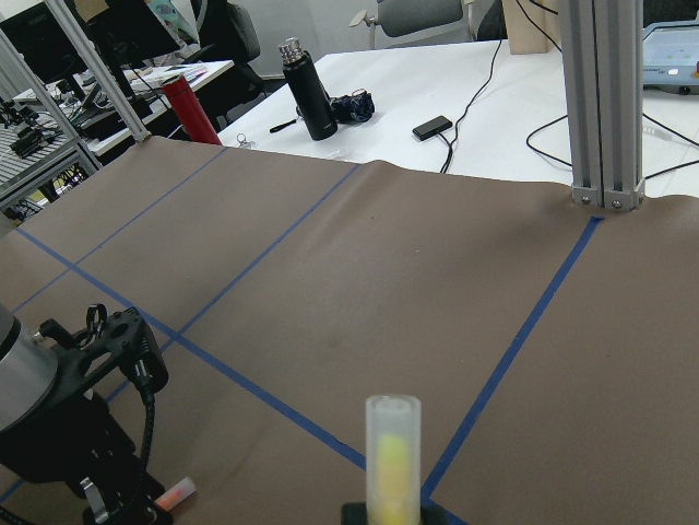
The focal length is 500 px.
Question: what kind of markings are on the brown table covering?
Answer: it has straight blue lines, like tape, that cross each other.

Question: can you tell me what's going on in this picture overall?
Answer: it's a workspace with a big brown-covered table in front and white desks with chairs and office clutter behind it. part of a black and silver robot arm pokes in from the left, and a clear tube-like piece with yellow inside sticks up at the bottom. metal framing stands at the right and left sides.

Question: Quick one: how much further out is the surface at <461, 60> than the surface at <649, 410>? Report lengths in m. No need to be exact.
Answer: 0.89

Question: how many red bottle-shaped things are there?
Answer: there's just one, over toward the upper left.

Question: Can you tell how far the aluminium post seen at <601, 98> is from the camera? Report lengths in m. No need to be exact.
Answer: 0.48

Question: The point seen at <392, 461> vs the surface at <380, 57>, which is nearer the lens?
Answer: point seen at <392, 461>

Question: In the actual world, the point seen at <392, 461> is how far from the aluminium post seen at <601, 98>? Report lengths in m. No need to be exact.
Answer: 0.45

